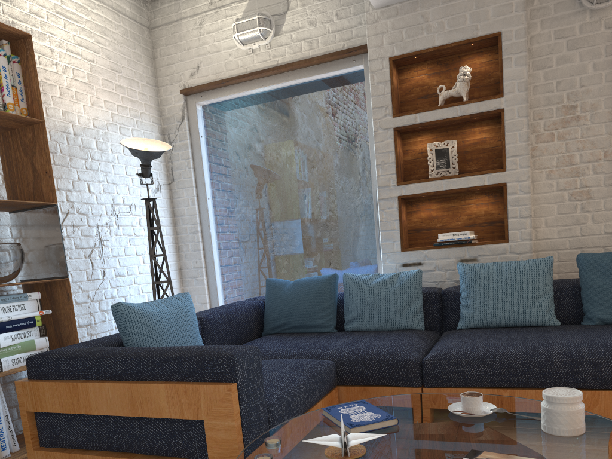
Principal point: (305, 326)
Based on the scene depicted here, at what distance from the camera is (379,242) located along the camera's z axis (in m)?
3.75

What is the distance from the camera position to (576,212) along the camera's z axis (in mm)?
3276

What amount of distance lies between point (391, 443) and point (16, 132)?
2646 millimetres

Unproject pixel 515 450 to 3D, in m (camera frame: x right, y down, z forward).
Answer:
(0.53, 0.31, 1.32)

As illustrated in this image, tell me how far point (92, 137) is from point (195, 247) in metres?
1.14

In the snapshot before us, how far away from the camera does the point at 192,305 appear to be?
270 cm

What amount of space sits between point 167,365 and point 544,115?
282cm

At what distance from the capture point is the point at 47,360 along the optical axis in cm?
211

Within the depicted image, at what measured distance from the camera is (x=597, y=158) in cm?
318

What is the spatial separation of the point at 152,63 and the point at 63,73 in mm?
1015

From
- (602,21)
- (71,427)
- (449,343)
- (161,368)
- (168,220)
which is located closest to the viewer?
(161,368)

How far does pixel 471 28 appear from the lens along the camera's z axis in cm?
317

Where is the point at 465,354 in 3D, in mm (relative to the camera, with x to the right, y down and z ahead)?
(770, 132, 2508)

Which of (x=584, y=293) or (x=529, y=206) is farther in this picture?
(x=529, y=206)

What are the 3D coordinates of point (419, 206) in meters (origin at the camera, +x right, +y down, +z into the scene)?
(0.79, -0.84, 3.63)

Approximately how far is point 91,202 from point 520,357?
2.89 m

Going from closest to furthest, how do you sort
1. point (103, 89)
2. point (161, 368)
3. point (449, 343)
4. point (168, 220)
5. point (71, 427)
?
point (161, 368)
point (71, 427)
point (449, 343)
point (103, 89)
point (168, 220)

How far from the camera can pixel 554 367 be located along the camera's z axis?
2.32 metres

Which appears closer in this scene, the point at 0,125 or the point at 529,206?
the point at 0,125

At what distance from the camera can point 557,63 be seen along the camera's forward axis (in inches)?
125

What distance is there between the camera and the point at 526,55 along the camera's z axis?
3086 mm

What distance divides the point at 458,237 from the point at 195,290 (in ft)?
7.30
